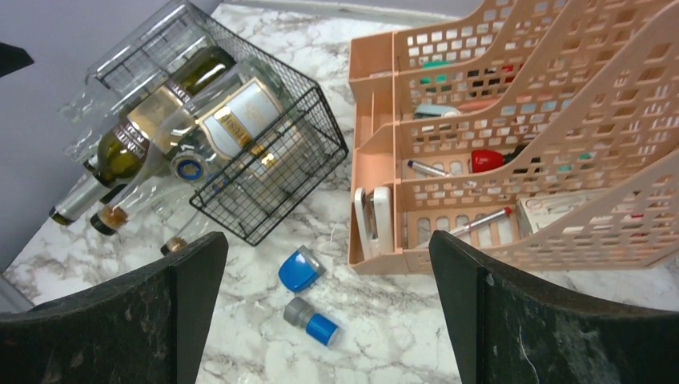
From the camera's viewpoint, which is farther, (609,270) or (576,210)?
(609,270)

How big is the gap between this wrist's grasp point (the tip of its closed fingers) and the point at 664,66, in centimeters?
26.1

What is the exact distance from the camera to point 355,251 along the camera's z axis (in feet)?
1.408

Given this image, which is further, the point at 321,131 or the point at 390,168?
the point at 321,131

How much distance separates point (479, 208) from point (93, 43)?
2.450ft

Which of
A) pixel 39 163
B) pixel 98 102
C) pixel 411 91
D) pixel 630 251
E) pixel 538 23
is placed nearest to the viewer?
pixel 630 251

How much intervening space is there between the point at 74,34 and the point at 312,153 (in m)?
0.528

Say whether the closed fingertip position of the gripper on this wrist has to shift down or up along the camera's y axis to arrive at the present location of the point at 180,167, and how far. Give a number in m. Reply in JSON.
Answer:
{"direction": "up", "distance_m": 0.047}

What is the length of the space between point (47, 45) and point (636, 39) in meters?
0.808

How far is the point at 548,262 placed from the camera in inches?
14.22

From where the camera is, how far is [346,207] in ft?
1.603

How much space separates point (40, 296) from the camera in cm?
56.5

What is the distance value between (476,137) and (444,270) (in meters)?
0.348

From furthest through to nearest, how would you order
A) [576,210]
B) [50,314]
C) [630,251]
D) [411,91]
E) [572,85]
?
[411,91]
[572,85]
[630,251]
[576,210]
[50,314]

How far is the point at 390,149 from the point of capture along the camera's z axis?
1.541 feet

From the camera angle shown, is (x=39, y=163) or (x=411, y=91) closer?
(x=411, y=91)

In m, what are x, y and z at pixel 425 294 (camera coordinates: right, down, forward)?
(0.099, 0.118, 0.410)

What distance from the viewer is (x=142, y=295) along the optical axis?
0.085 m

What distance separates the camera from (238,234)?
17.90 inches

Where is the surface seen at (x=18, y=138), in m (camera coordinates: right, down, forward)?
(-0.566, -0.099, 0.600)

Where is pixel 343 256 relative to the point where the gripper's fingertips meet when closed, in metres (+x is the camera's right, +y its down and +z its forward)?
(0.007, 0.063, 0.308)

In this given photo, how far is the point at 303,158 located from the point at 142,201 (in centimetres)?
19.7

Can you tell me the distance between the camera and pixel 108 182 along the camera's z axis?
0.425 meters

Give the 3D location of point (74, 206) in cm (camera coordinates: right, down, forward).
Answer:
(-32.4, 1.5, 41.6)

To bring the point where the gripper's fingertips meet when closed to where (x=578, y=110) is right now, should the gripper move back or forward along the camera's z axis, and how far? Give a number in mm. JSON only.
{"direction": "forward", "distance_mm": 119}

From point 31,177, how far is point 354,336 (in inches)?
26.02

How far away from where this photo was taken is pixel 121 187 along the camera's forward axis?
0.434 metres
